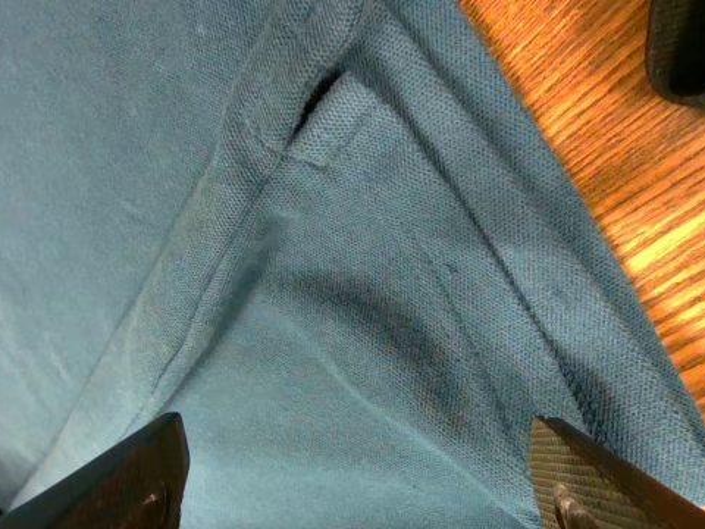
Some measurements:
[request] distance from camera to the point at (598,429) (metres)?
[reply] about 0.123 m
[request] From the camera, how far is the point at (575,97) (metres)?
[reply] about 0.103 m
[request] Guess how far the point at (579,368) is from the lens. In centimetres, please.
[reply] about 12.0 cm
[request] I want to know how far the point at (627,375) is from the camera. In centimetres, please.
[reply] about 11.5 cm
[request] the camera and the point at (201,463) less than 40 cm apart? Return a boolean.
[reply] true
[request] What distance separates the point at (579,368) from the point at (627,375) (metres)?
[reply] about 0.011 m
